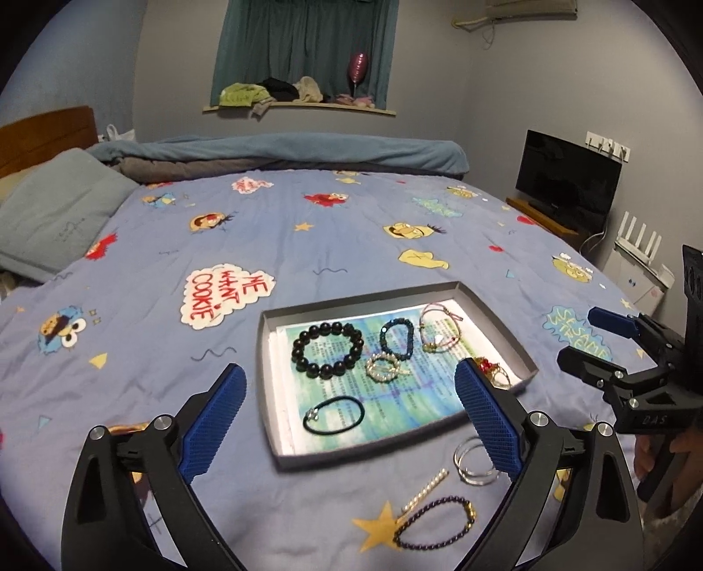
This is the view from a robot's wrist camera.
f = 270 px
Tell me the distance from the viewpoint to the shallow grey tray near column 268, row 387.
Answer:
0.261 m
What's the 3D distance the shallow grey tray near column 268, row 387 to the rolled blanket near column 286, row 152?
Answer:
1.031 m
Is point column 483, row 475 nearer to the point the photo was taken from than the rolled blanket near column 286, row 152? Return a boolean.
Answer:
true
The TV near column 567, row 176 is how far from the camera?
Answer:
1.088 m
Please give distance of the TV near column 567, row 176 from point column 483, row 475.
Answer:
1.666 m
